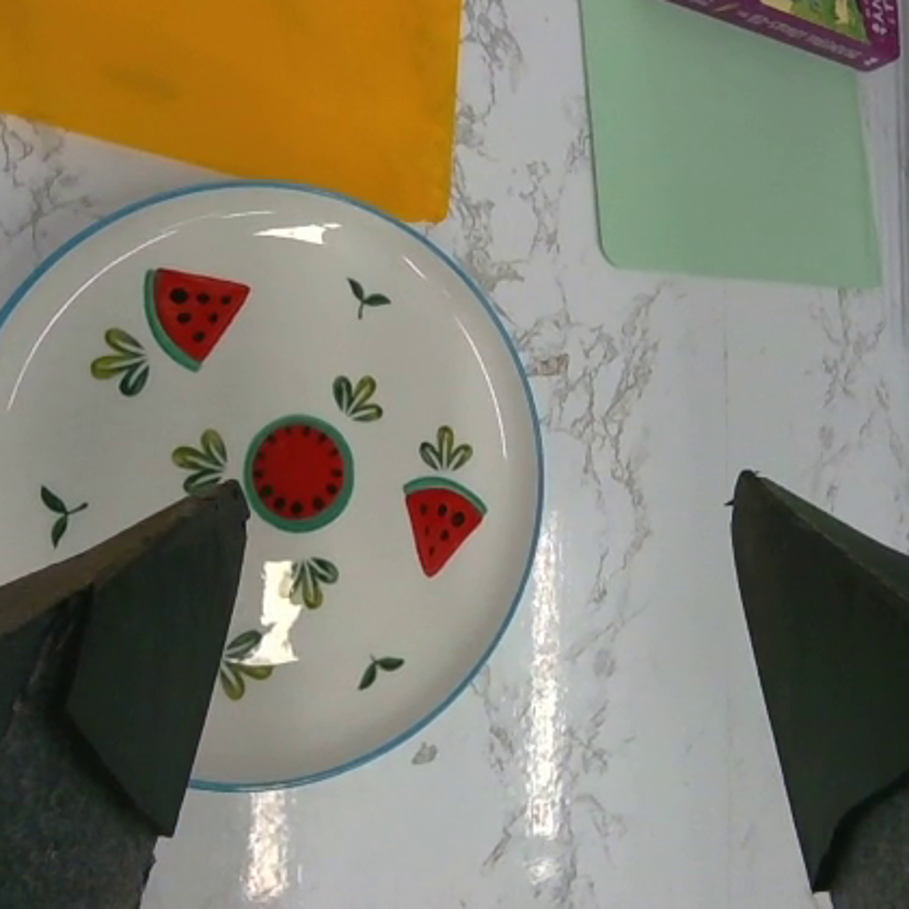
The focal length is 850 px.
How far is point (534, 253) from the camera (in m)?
0.38
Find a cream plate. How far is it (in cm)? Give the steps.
Pixel: (273, 337)
Opposite edges: (31, 279), (483, 657)
Apparent span = √((483 - 31)² + (657 - 279)²) = 589 px
Real span ≈ 20.5 cm
Depth = focal length × real span / apparent span = 850 × 20.5 / 589 = 29.6 cm
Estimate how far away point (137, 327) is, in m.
0.28
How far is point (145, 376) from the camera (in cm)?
28.1
